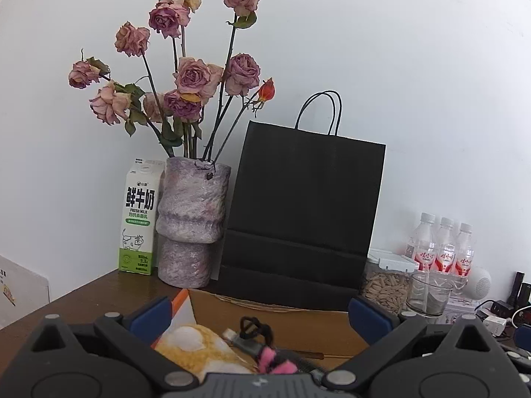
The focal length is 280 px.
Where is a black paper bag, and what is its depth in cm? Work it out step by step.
Position in the image: (303, 209)
Opposite edges: (235, 187), (374, 217)
Size in pixels = √((374 − 235)² + (217 − 187)²) = 142 px
Physical size ≈ 24.6 cm
Depth = focal length × physical size / size in pixels = 280 × 24.6 / 142 = 48.5 cm
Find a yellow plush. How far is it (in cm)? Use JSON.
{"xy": [193, 346], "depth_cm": 17.7}
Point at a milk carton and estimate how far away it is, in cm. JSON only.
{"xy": [142, 187], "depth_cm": 50.2}
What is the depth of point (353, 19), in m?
0.504
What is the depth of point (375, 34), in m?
0.506
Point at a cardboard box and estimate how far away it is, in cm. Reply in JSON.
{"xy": [323, 336], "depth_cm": 33.7}
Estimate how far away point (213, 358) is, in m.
0.171
